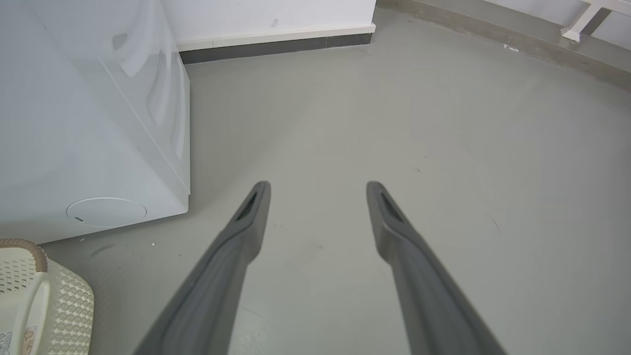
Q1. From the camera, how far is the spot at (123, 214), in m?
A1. 0.427 metres from the camera.

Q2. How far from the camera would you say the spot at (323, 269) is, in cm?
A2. 46.6 centimetres from the camera.

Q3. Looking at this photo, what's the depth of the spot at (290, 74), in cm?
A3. It's about 81.1 centimetres away.

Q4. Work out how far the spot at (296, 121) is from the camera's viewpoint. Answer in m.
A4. About 0.689 metres.

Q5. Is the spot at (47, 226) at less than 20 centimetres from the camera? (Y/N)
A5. N.

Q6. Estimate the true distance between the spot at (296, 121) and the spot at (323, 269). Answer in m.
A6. Approximately 0.408 metres.

